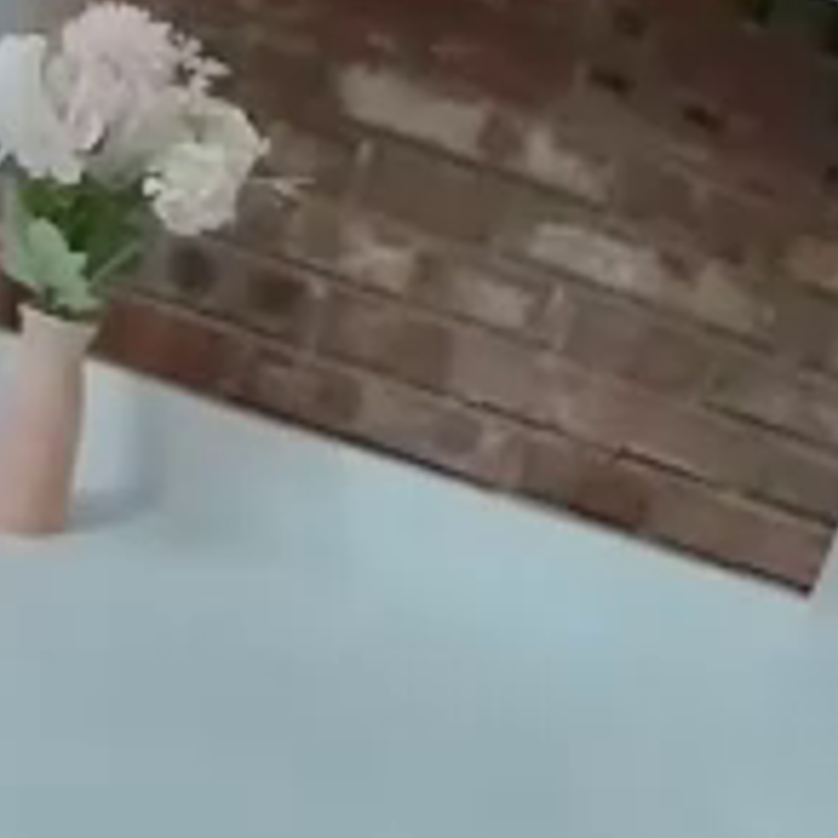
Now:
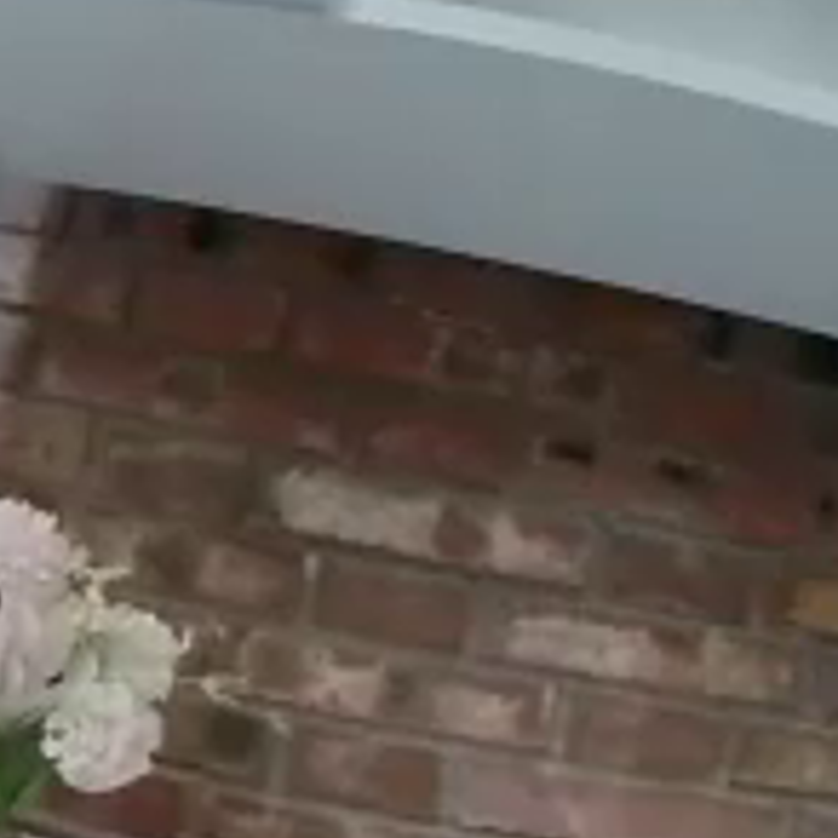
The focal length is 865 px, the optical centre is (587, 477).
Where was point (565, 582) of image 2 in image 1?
[588, 198]
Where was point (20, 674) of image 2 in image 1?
[132, 130]
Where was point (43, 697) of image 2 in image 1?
[149, 148]
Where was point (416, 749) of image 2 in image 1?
[435, 326]
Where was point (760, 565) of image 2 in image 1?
[763, 214]
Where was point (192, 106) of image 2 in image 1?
out of view
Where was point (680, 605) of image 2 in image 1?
[686, 236]
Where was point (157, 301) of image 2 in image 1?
out of view
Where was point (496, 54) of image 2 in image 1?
out of view
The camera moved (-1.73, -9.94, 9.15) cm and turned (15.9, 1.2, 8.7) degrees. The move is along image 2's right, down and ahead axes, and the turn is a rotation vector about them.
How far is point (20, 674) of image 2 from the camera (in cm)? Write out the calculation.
In image 1: (132, 130)
Lens distortion: too large to triangulate
Depth: about 29.5 cm
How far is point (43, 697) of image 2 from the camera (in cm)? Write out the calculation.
In image 1: (149, 148)
Lens distortion: too large to triangulate
Depth: about 29.9 cm
